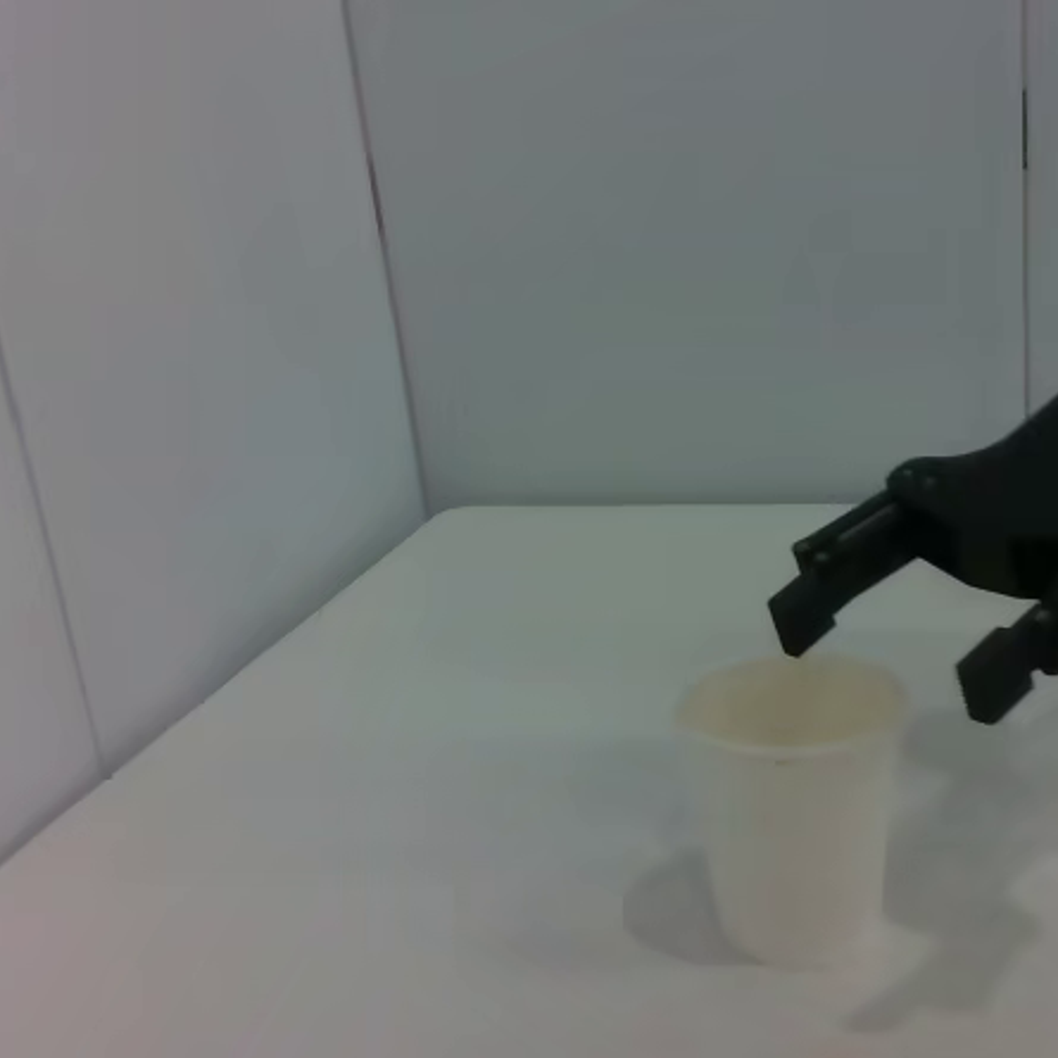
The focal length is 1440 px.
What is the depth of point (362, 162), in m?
0.883
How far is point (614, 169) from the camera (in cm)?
85.5
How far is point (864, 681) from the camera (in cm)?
46.1
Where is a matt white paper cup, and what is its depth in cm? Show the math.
Pixel: (795, 804)
Opposite edges: (697, 809), (892, 809)
Size in the image = 892 − 697 = 195 px
Actual size ≈ 5.9 cm
Depth = focal length × actual size / size in the image = 1440 × 5.9 / 195 = 43.6 cm
